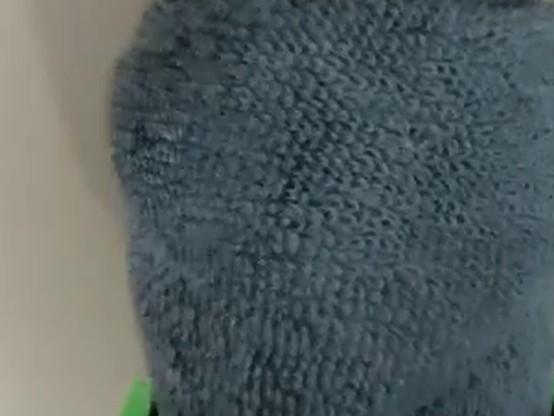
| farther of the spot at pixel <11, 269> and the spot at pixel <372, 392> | spot at pixel <11, 269> |
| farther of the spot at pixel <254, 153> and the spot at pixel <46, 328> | spot at pixel <46, 328> |
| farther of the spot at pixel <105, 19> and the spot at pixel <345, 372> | spot at pixel <105, 19> |
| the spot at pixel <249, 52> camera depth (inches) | 3 |
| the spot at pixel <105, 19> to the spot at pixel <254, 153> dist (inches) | 3 |
